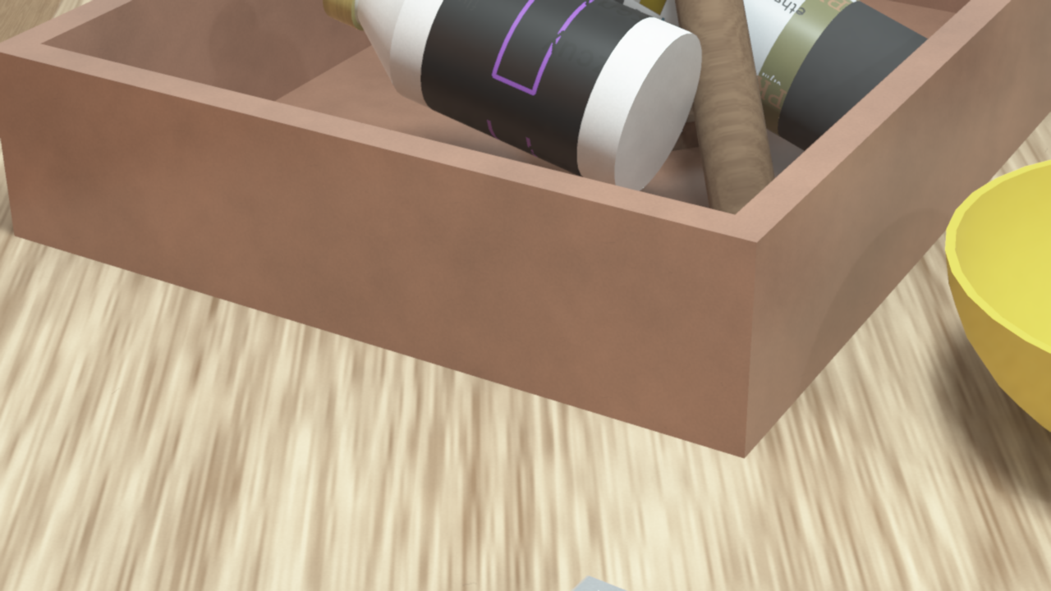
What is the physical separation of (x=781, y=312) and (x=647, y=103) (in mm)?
109

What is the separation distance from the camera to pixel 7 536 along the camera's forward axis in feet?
1.916

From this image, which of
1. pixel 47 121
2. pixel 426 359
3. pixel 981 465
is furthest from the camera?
pixel 47 121

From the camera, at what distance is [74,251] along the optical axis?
738 mm

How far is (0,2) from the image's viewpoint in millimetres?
3073

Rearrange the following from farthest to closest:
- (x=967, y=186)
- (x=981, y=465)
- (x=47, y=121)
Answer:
(x=967, y=186), (x=47, y=121), (x=981, y=465)

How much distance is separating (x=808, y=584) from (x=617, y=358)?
10.2 centimetres

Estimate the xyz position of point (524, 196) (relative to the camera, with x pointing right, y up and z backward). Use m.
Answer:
(0.000, 0.030, -0.618)

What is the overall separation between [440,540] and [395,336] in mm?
109

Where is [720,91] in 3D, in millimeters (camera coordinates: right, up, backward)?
(70, 73, -722)

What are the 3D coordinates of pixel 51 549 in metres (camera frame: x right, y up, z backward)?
(-0.137, -0.073, -0.578)

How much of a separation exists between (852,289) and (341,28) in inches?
12.14

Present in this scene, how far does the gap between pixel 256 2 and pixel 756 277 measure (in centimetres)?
31.8

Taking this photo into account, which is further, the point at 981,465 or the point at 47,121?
the point at 47,121

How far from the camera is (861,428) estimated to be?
0.632m

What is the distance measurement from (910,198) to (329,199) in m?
0.203

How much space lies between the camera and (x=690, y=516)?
59.1 cm

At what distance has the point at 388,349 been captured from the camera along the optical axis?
26.62 inches

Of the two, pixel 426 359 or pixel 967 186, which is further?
pixel 967 186

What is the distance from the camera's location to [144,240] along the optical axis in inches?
28.16

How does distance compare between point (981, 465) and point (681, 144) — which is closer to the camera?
point (981, 465)

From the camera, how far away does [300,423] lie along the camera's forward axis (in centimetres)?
63.7

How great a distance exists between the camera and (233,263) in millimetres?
697
